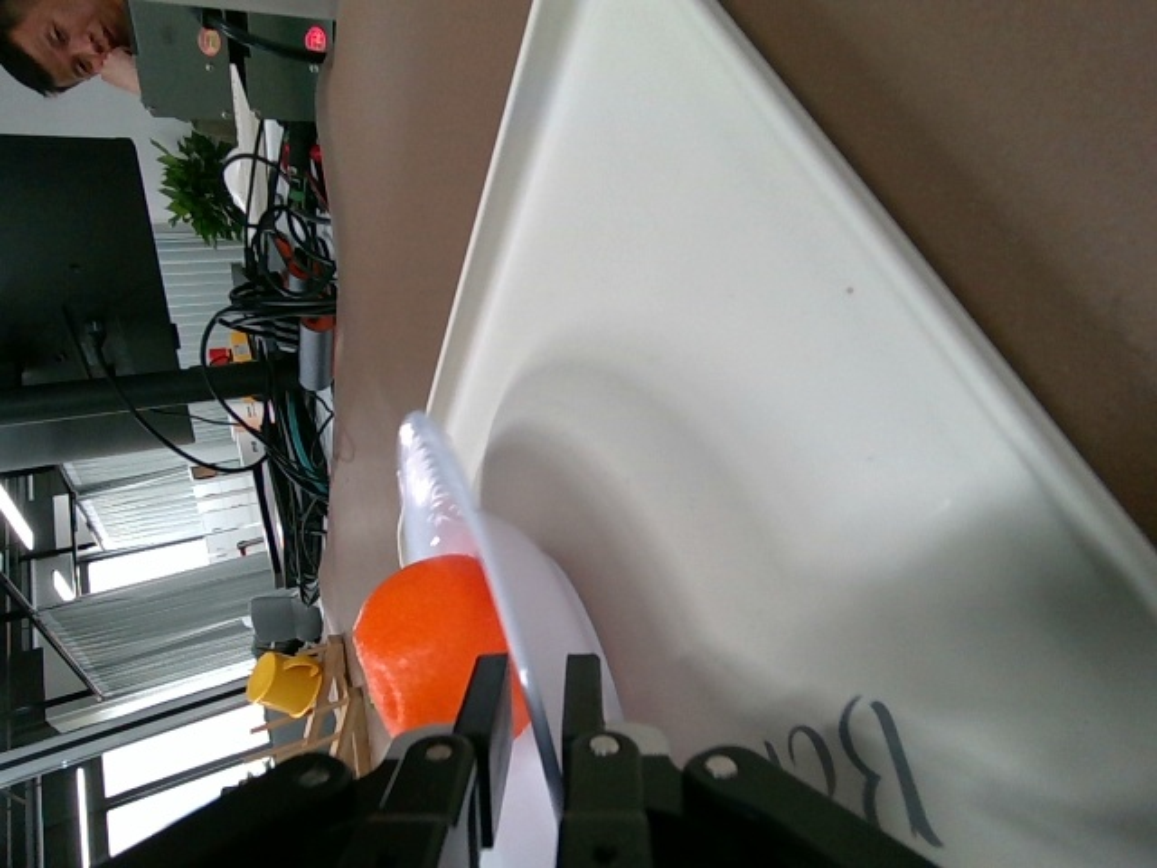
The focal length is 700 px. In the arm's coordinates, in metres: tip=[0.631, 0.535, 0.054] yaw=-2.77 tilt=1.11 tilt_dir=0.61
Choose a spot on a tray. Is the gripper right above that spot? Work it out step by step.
Tray: at (760, 454)
Where the gripper would land: (696, 636)
Offset right in the image ~ 0.019 m
Offset up in the image ~ 0.056 m
Image right, in the arm's axes = (cos(yaw), sin(yaw)) = (cos(-2.77), sin(-2.77)) = (-0.932, -0.363)
Image up, in the arm's axes = (-sin(yaw), cos(yaw)) = (0.363, -0.932)
Move = offset right * image right + offset up * image up = 0.019 * (-0.932, -0.363) + 0.056 * (0.363, -0.932) = (0.003, -0.059) m
Goal = tip + move = (0.631, 0.535) + (0.003, -0.059) = (0.634, 0.476) m
Length of the move = sqrt(0.003**2 + (-0.059)**2) = 0.059 m
Lined up (within 0.02 m)? 0.059 >= 0.02, so no
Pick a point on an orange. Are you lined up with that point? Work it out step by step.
Orange: at (431, 641)
Where the gripper would land: (696, 636)
Offset right in the image ~ -0.068 m
Offset up in the image ~ -0.025 m
Image right, in the arm's axes = (cos(yaw), sin(yaw)) = (cos(-2.77), sin(-2.77)) = (-0.932, -0.363)
Image up, in the arm's axes = (-sin(yaw), cos(yaw)) = (0.363, -0.932)
Move = offset right * image right + offset up * image up = -0.068 * (-0.932, -0.363) + (-0.025) * (0.363, -0.932) = (0.054, 0.048) m
Goal = tip + move = (0.631, 0.535) + (0.054, 0.048) = (0.685, 0.583) m
Length of the move = sqrt(0.054**2 + 0.048**2) = 0.072 m
Lined up (within 0.02 m)? 0.072 >= 0.02, so no
